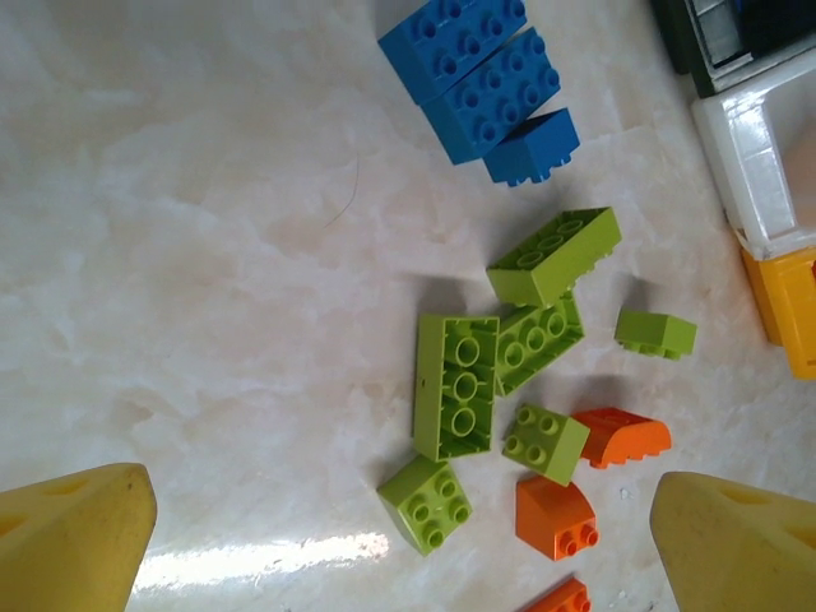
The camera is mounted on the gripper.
With y pointing up, when moving the mouse from the small green lego at (423,497) to the lime brick at (533,274), is the vertical offset positive or negative?
Positive
Suppose the image is mirrored top-to-bottom; is the small green lego at (423,497) then positioned higher in it than the blue brick at (502,92)?
Yes
